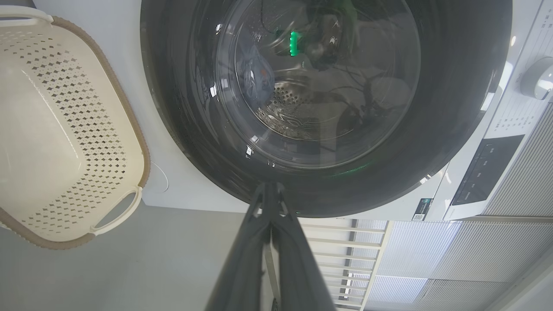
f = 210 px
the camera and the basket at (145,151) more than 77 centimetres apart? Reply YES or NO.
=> NO
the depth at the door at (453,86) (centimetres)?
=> 26.0 centimetres
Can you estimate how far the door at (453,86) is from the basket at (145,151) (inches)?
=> 20.0 inches
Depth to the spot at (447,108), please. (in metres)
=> 0.273 metres
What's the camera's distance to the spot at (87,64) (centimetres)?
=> 32.1 centimetres
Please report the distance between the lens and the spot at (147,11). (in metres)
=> 0.259 metres
